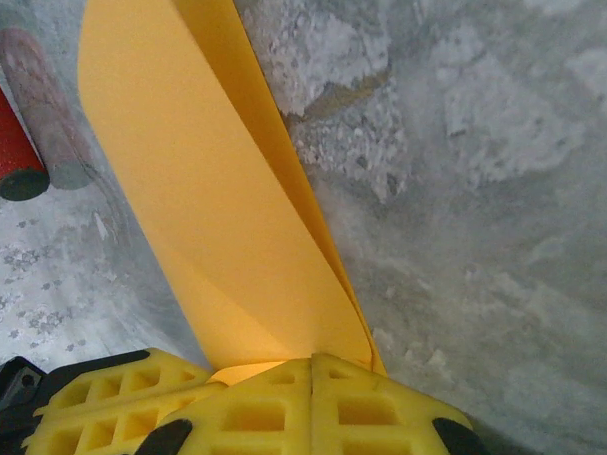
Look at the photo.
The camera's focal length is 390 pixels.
Input: In this picture, how far from the camera is point x=66, y=54 (millimeters)? Answer in JSON.
Output: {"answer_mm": 182}
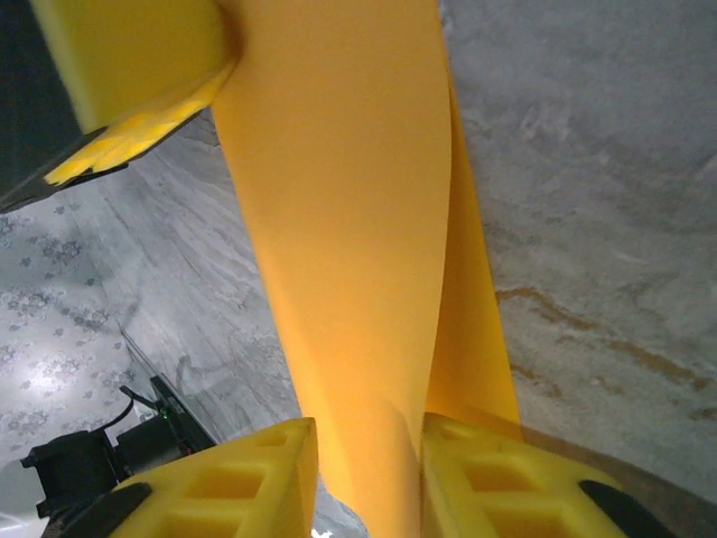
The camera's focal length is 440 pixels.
Input: In this picture, how far from the camera is point x=515, y=219 (millimeters)? Answer in JSON.
Output: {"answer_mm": 72}
